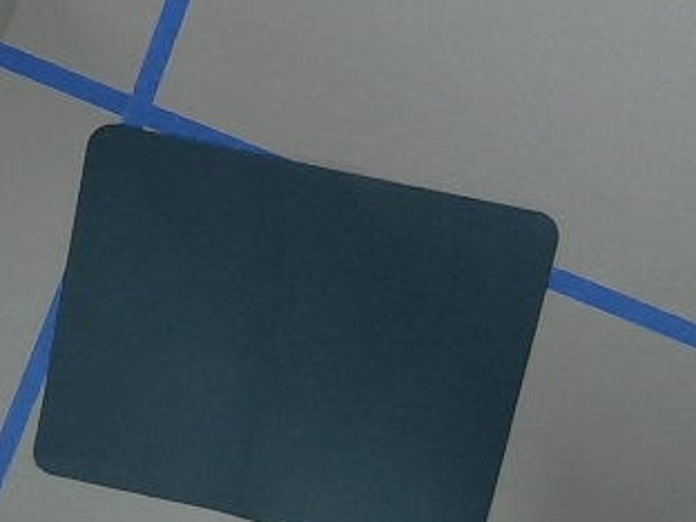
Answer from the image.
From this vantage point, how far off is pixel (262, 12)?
roughly 436 millimetres
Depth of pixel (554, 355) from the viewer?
roughly 467 millimetres
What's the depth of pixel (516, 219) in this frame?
roughly 456 millimetres
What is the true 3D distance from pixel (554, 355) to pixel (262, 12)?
roughly 197 millimetres
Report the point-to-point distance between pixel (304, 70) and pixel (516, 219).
roughly 112 millimetres
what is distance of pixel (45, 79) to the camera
roughly 437 millimetres
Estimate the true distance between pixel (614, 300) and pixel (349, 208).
roughly 122 millimetres
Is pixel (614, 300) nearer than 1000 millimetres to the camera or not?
yes
